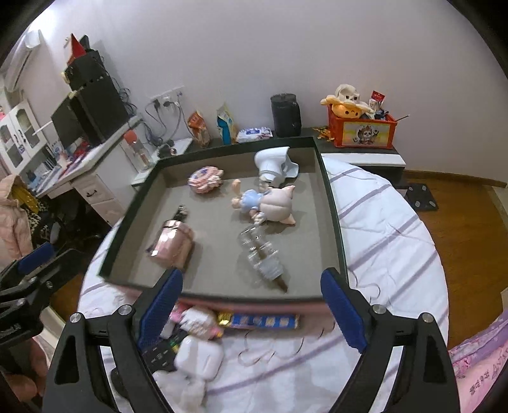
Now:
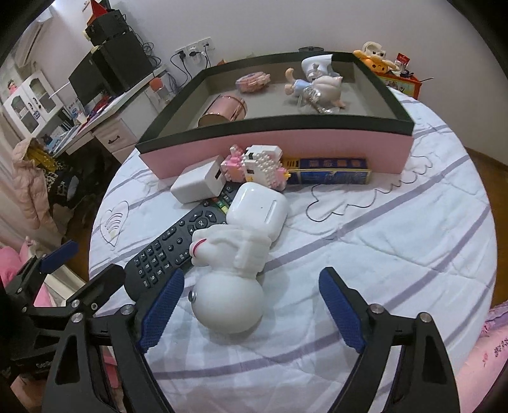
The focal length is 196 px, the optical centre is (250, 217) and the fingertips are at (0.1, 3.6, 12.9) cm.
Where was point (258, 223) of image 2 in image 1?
[197, 371]
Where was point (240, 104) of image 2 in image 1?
[185, 235]
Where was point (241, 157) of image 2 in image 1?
[182, 316]
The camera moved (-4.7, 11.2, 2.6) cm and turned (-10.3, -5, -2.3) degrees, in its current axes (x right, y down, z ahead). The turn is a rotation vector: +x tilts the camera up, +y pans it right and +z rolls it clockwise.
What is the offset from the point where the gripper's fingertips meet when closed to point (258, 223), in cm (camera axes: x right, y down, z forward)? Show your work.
Match in image 1: (197, 371)
Lens distortion: too large to triangulate
Depth by eye ≈ 13.9 cm
Right of the camera = (x − centre x) × depth / focal length = (258 − 250) × 13.9 / 196 = 0.6 cm
Down from the camera = (y − centre y) × depth / focal length = (223 − 217) × 13.9 / 196 = 0.4 cm
From the fingertips = (right, down, depth) − fingertips = (0.6, 0.4, 13.9) − (0.1, 3.6, 12.9) = (0.5, -3.2, 1.0) cm
Would closing now pinch that exact spot? no
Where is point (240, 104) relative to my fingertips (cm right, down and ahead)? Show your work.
Match in image 1: (185, 235)
Lens distortion: too large to triangulate
Depth by eye ≈ 20.6 cm
Right of the camera ≈ -1.1 cm
Down from the camera ≈ -13.6 cm
From the fingertips = (right, down, depth) − fingertips = (-1.1, -13.6, 20.6) − (0.1, 3.6, 12.9) = (-1.2, -17.2, 7.7) cm
Would closing now pinch that exact spot? no
